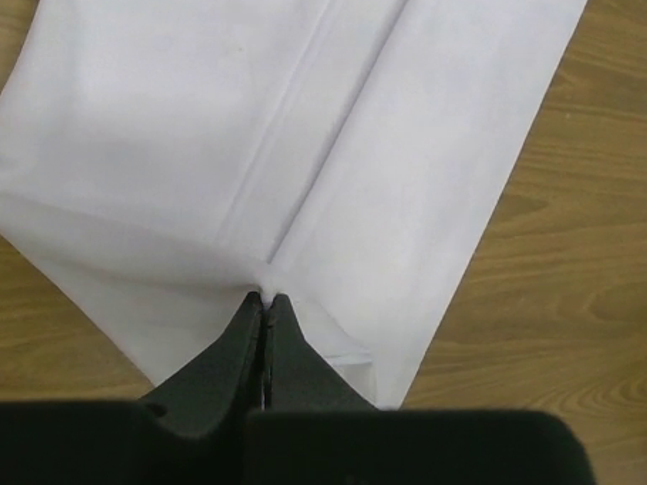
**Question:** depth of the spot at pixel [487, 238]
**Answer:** Close to 32.1 cm.

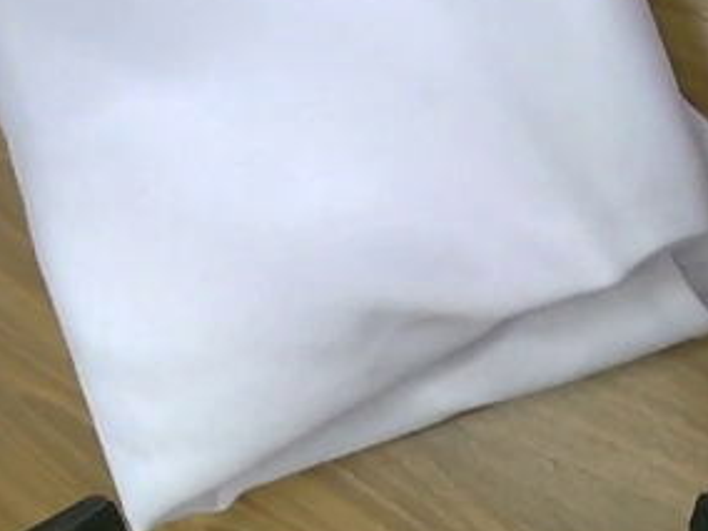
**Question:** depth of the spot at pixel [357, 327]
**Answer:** Close to 23.7 cm.

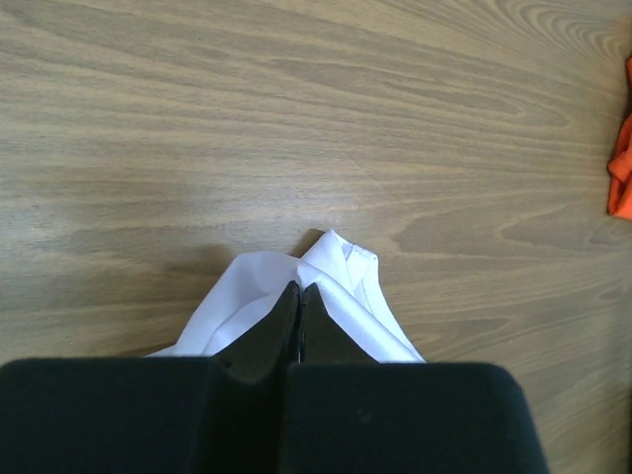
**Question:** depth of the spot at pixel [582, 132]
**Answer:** Close to 34.5 cm.

